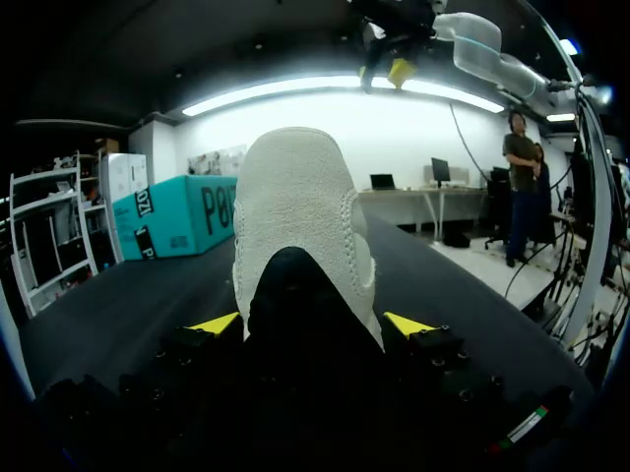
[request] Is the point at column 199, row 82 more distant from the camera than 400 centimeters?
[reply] no
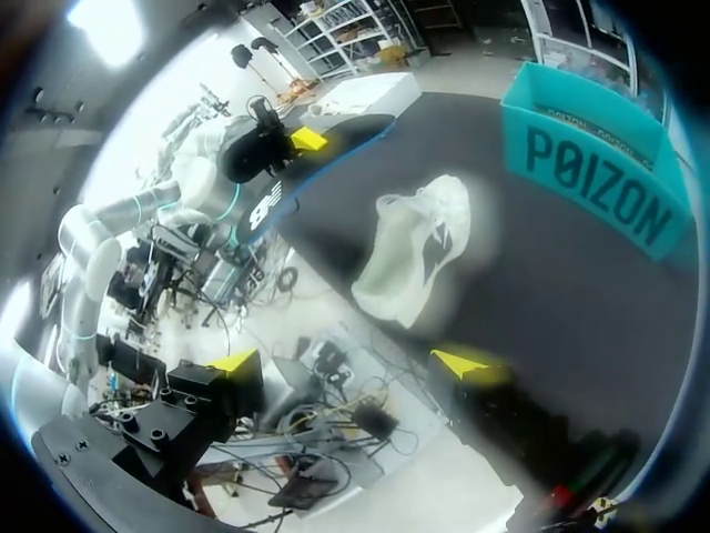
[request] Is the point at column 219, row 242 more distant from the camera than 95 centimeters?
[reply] yes
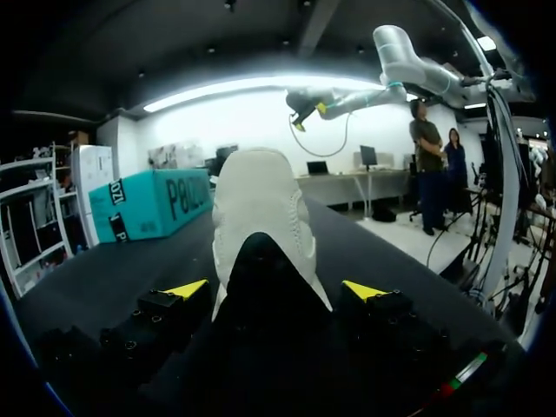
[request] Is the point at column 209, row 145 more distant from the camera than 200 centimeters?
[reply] yes
